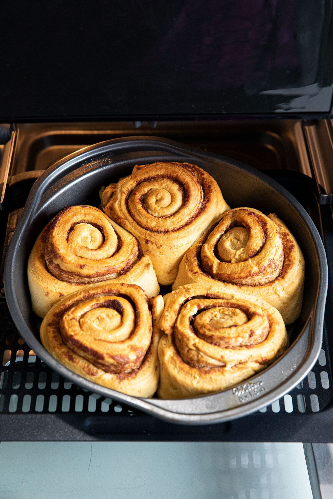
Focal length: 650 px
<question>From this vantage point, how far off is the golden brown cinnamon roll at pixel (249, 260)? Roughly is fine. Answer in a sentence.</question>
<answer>The distance between the lens and the golden brown cinnamon roll at pixel (249, 260) is 45 cm.</answer>
